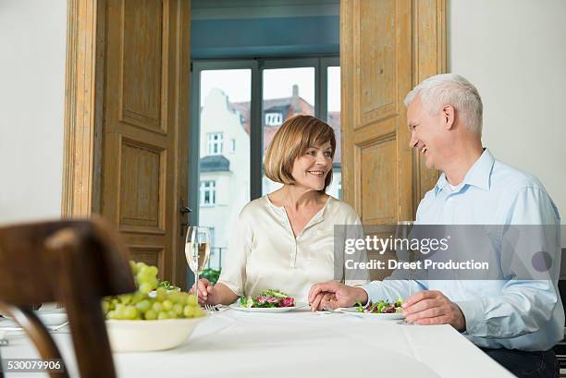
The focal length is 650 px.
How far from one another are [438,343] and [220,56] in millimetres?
5552

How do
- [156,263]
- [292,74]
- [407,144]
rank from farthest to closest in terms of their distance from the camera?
[292,74], [156,263], [407,144]

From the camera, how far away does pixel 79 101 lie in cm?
332

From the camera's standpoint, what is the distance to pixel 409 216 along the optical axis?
3062 mm

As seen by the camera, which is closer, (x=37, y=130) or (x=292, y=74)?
(x=37, y=130)

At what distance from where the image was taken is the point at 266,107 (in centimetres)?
645

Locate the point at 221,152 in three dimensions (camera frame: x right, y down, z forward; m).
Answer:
(-0.62, -0.37, 6.52)

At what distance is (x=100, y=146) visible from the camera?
3.33 metres

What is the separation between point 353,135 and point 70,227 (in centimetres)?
317

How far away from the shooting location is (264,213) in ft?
7.74

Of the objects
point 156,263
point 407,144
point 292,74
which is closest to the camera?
point 407,144

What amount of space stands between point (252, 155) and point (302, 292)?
4.19 metres

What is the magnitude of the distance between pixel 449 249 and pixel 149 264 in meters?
2.05

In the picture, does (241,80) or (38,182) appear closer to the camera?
(38,182)

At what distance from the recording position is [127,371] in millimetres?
816

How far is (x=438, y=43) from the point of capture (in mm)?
3109

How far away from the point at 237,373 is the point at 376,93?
2.69 metres

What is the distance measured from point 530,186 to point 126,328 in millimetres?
1187

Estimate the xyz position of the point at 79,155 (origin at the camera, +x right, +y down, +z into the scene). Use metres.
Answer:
(-1.04, -0.17, 3.30)

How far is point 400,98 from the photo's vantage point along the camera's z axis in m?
3.13

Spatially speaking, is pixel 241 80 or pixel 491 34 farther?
pixel 241 80

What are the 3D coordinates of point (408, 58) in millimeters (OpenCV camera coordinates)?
(605, -630, 3135)

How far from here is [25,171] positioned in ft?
11.1
